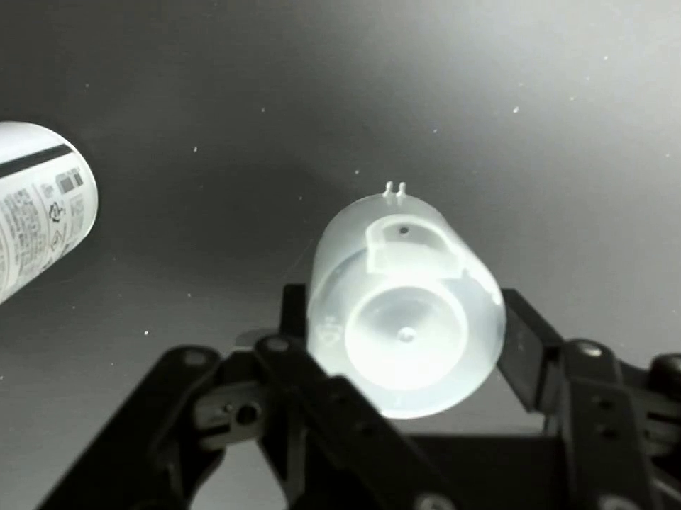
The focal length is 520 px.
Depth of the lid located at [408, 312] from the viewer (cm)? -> 14.4 centimeters.
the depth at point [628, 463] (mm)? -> 82 millimeters.
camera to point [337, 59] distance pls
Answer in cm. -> 21.2 centimeters.
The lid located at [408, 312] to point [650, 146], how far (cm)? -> 15.7 centimeters.
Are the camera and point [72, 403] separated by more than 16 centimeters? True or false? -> True.
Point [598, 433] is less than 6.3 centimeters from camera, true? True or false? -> False.
